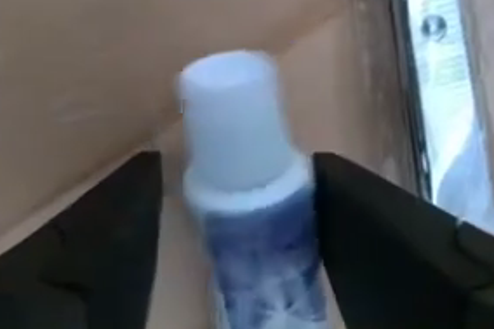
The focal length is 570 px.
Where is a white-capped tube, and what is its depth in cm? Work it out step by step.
Pixel: (244, 221)
Edge pixels: (204, 233), (314, 217)
Size in pixels = √((314 − 204)² + (233 − 217)²) = 111 px
Physical size ≈ 1.9 cm
Depth = focal length × physical size ÷ size in pixels = 570 × 1.9 ÷ 111 = 9.8 cm
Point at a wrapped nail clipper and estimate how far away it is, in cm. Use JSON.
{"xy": [447, 79], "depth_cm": 11.3}
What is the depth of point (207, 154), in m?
0.092
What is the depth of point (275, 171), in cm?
9.2
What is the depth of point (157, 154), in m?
0.108
